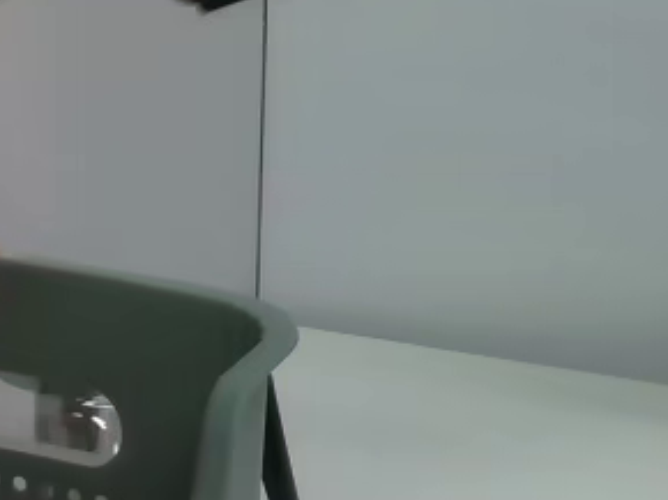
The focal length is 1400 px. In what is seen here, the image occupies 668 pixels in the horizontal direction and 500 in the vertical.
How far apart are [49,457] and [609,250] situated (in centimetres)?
55.9

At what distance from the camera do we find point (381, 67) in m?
0.95

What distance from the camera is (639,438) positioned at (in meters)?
0.80

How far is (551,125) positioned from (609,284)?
0.375 ft

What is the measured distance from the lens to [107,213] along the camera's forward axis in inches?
32.36

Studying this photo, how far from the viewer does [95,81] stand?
79.0cm

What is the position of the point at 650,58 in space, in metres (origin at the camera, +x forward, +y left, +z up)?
(0.895, -0.203, 0.123)

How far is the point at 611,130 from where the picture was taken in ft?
2.99

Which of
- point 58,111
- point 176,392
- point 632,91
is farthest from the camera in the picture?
point 632,91

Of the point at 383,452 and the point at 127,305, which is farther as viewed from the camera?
the point at 383,452

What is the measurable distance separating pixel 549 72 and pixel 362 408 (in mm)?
260

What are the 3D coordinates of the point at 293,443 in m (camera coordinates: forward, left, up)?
(0.776, 0.022, -0.107)

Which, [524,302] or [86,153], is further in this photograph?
[524,302]

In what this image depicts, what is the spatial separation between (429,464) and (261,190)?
305 millimetres

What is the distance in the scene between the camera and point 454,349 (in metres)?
0.98

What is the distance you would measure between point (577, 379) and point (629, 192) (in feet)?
0.43

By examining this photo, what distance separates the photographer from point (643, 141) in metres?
0.91

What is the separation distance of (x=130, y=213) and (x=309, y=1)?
0.21 m

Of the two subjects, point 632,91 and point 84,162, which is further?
point 632,91

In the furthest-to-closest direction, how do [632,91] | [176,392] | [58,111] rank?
[632,91] > [58,111] > [176,392]

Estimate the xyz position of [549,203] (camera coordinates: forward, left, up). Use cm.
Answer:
(93.6, -14.4, 3.1)

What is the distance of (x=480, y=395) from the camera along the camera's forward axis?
0.85m

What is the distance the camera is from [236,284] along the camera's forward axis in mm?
994
